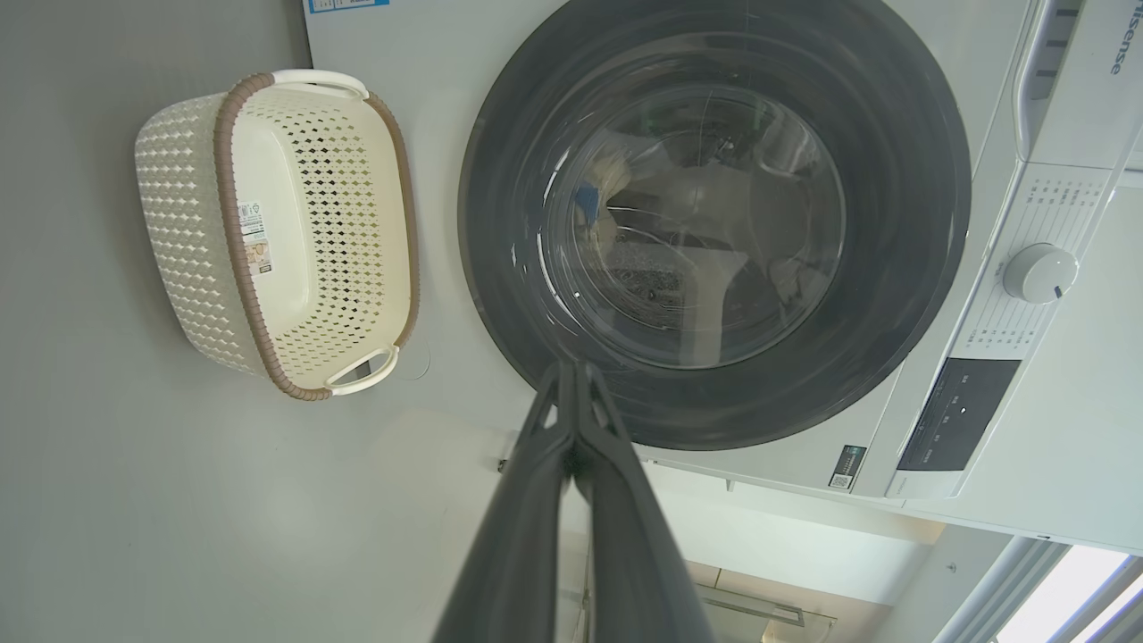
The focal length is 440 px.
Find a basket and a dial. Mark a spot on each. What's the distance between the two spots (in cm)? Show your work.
Basket: pixel (271, 166), depth ≈ 48.9 cm
Dial: pixel (1041, 269), depth ≈ 37.6 cm
Gap in the image plane ≈ 77.5 cm
Depth gap = 48.9 - 37.6 = 11.3 cm
Straight-line distance = sqrt(gap in the image plane^2 + depth gap^2) = sqrt(77.5^2 + 11.3^2) = 78.3 cm
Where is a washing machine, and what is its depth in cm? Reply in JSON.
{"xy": [760, 195], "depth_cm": 44.7}
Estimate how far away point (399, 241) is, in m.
0.530
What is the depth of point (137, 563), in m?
0.395
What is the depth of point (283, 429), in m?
0.558
